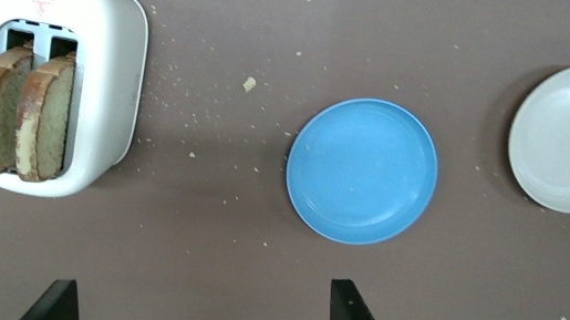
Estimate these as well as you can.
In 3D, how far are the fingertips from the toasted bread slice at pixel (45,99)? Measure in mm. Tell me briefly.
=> The toasted bread slice at pixel (45,99) lies roughly 248 mm from the fingertips.
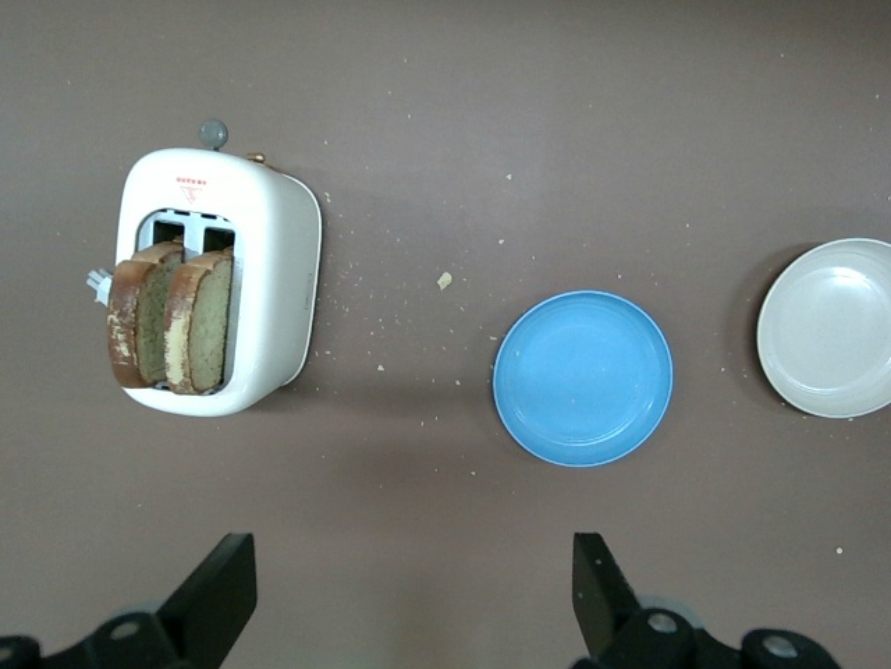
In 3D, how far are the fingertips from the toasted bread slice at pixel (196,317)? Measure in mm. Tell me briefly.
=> The toasted bread slice at pixel (196,317) lies roughly 292 mm from the fingertips.
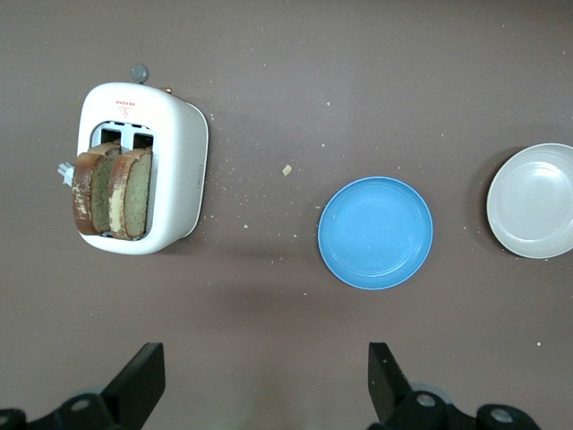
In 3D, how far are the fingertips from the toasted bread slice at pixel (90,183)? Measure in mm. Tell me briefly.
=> The toasted bread slice at pixel (90,183) lies roughly 317 mm from the fingertips.
